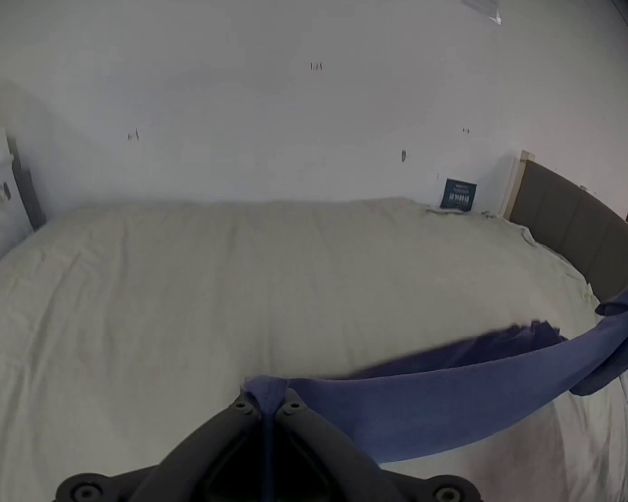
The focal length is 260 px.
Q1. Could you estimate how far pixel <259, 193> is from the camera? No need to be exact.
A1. 91 cm

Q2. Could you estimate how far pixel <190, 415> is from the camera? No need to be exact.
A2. 23 cm

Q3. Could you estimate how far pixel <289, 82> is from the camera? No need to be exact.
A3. 72 cm

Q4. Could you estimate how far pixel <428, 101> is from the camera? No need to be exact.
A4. 80 cm

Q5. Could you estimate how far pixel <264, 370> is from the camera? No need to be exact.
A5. 30 cm

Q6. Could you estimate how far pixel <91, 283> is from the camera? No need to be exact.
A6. 40 cm

